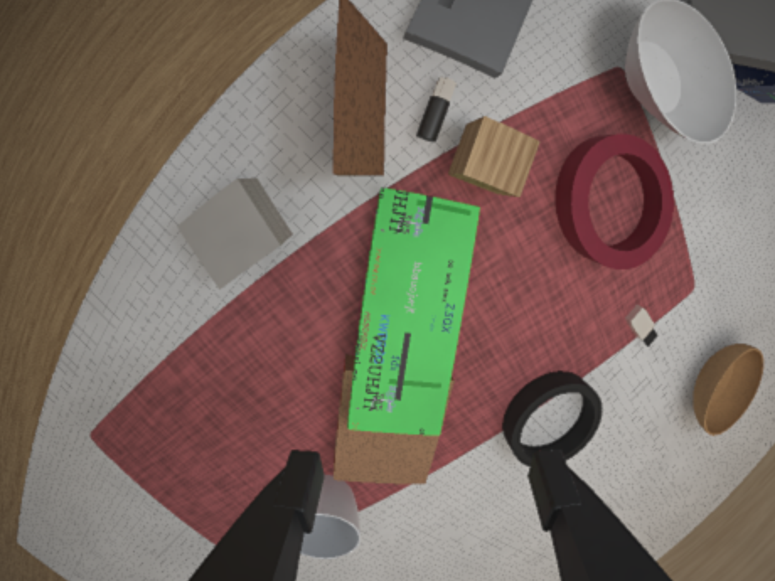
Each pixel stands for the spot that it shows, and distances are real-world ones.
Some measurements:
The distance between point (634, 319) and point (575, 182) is 143 mm.
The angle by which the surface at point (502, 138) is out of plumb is 90 deg.
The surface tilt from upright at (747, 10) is 44 deg.
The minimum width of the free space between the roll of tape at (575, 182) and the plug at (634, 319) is 49 mm.
